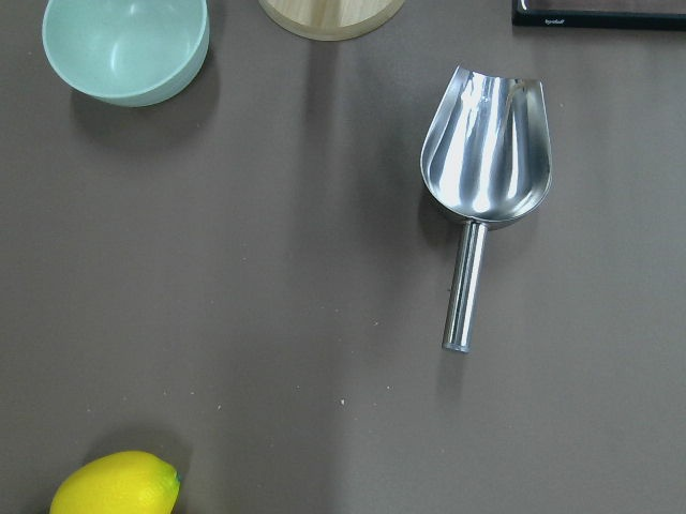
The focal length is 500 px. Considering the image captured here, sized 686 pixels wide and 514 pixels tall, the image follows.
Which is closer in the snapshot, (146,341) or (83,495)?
(83,495)

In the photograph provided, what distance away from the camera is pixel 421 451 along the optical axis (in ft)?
1.23

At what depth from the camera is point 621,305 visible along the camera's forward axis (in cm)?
38.3

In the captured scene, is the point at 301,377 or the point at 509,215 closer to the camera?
the point at 509,215

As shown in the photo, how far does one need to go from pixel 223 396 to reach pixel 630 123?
39.8 cm

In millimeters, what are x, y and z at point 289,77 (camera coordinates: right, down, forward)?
(-48, -156, 435)

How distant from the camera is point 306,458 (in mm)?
378

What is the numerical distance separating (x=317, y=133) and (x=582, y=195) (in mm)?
224

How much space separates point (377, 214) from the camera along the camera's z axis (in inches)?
16.07

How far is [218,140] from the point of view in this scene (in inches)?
16.88

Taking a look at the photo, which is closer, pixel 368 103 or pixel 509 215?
pixel 509 215

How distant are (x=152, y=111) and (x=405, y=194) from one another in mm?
234

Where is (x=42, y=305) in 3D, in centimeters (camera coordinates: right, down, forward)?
(-25.2, 4.2, 41.2)

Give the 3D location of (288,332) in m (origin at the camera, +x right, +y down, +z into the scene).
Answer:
(-0.044, 0.062, 0.396)

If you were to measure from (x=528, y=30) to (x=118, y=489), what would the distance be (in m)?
0.48

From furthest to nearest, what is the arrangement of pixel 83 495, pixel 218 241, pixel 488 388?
pixel 218 241 → pixel 488 388 → pixel 83 495

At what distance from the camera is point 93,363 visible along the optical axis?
1.316 ft

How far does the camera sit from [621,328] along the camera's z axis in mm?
380

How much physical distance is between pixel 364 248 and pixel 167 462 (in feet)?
0.74

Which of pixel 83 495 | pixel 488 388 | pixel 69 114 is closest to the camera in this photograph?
pixel 83 495

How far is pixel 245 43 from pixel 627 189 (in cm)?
34.7

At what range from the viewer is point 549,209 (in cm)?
40.0

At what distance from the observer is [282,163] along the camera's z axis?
421 mm
